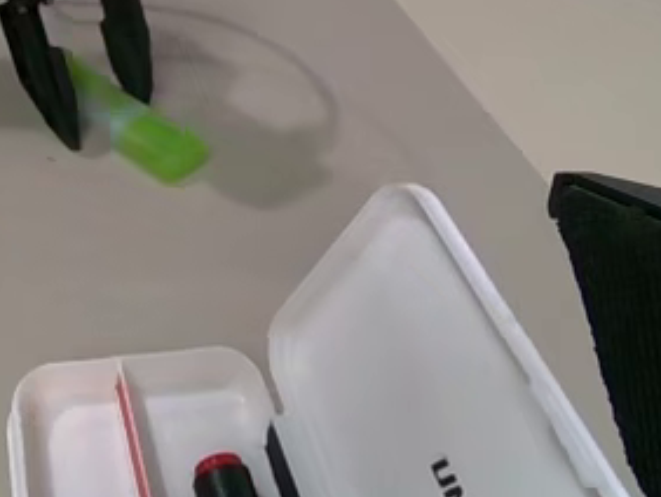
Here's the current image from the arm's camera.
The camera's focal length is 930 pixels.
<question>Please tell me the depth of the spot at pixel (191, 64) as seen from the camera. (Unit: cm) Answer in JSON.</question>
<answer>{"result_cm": 47}</answer>
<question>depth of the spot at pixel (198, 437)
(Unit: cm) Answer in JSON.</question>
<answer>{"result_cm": 32}</answer>
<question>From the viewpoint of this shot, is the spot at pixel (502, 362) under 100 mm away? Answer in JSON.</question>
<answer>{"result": false}</answer>
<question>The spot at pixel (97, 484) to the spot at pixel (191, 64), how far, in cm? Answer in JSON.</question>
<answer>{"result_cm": 25}</answer>
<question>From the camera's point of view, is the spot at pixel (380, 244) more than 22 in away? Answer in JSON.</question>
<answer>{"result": false}</answer>
